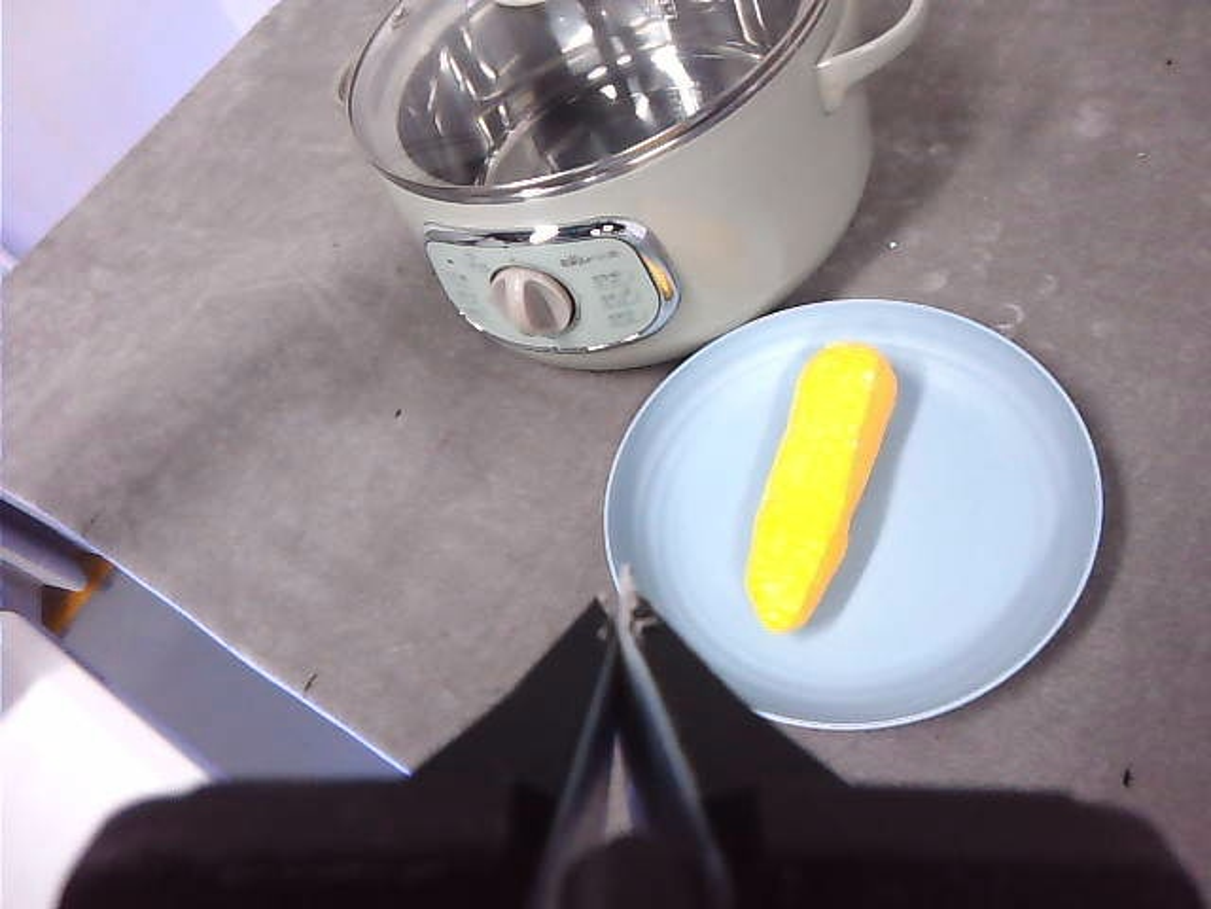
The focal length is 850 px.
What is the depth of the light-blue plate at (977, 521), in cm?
37.0
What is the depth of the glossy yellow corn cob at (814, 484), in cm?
36.6
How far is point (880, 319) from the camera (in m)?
0.399
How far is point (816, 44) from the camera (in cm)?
34.9
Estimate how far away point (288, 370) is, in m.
0.547
